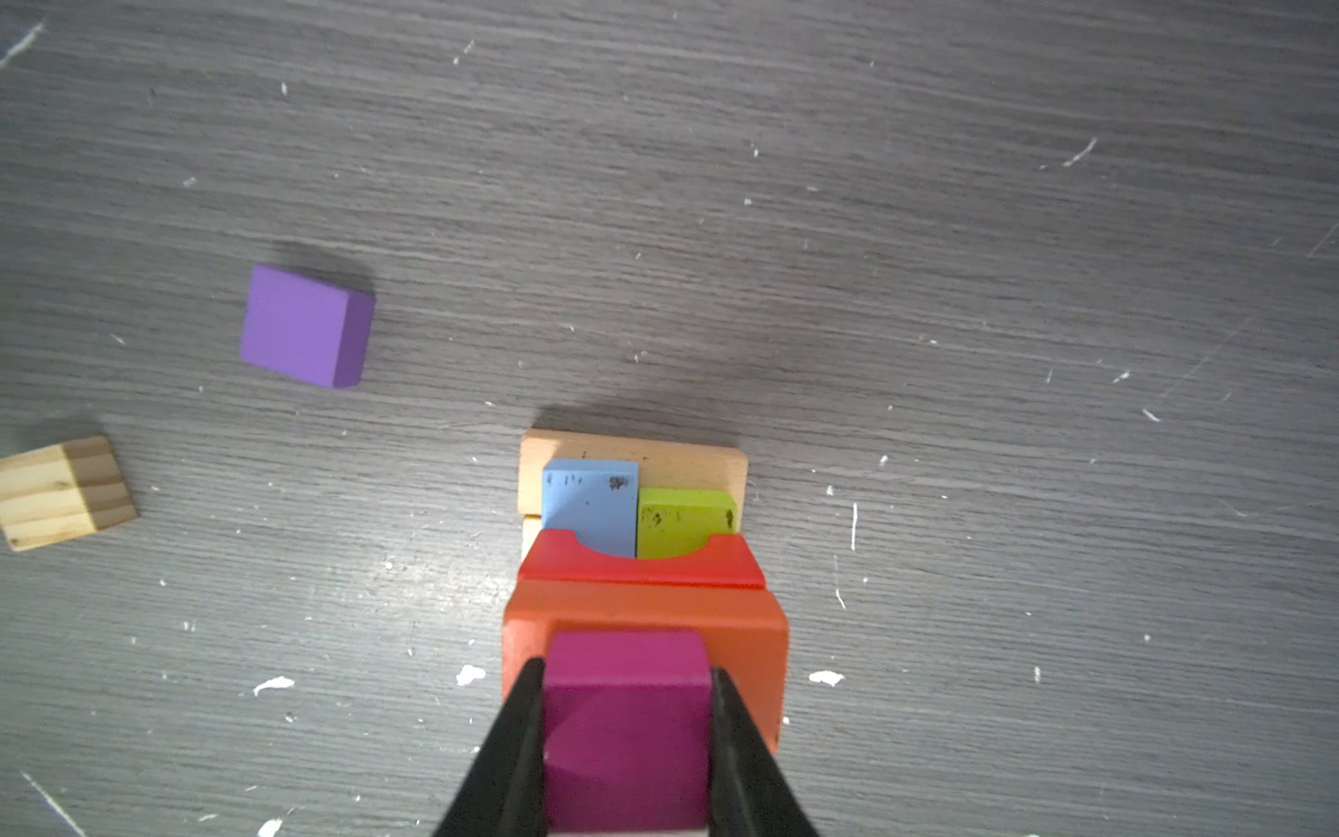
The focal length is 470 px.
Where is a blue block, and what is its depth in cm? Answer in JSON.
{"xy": [590, 499], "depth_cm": 13.9}
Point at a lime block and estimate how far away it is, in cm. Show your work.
Pixel: (684, 515)
Edges: (638, 523), (739, 525)
Span in pixels = sqrt((739 - 638)^2 + (525 - 523)^2) = 101 px
Real span ≈ 3.0 cm
Distance = focal length * real span / span in pixels = 470 * 3.0 / 101 = 14.0 cm
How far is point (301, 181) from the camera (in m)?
0.153
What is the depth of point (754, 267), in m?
0.158
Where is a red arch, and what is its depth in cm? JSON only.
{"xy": [642, 566], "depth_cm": 12.1}
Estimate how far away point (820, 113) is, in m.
0.151
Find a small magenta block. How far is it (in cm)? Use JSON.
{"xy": [628, 717], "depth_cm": 8.3}
